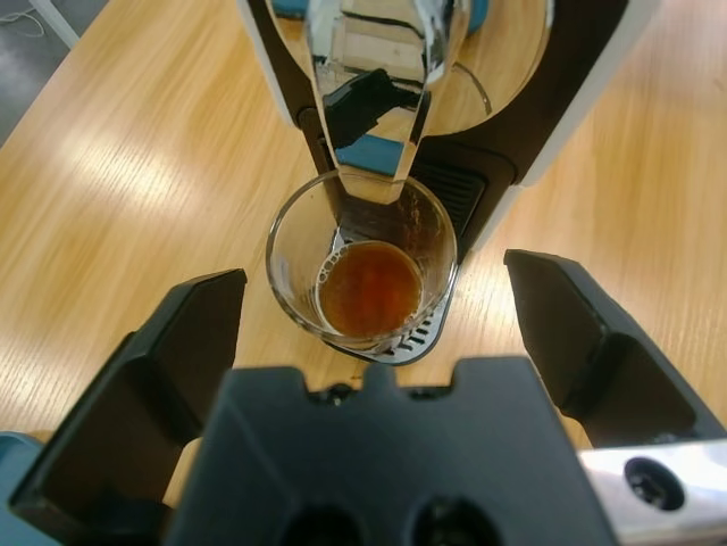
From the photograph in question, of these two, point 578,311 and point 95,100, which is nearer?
point 578,311

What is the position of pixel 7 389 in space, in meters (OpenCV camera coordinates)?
(-0.256, 0.067, 0.229)

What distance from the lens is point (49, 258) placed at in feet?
0.832

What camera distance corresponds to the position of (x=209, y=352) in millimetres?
93

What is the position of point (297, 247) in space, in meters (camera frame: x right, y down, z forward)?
(-0.033, -0.021, 0.148)

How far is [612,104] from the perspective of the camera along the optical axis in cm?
26.7

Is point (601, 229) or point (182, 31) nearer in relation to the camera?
point (601, 229)

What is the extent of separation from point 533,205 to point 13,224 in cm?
40.8

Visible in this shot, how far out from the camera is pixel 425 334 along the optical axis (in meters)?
0.202

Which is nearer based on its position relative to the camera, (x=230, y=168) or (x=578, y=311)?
(x=578, y=311)

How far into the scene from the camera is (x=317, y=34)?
6.7cm

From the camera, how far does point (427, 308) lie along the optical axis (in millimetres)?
127

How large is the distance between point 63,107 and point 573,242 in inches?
17.38

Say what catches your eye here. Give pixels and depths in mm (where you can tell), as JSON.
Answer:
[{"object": "clear glass", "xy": [293, 298]}, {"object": "black drip tray", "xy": [460, 193], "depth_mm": 142}]

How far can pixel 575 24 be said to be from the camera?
7.1 centimetres

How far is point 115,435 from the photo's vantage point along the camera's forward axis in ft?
0.214

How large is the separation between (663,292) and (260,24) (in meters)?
0.275
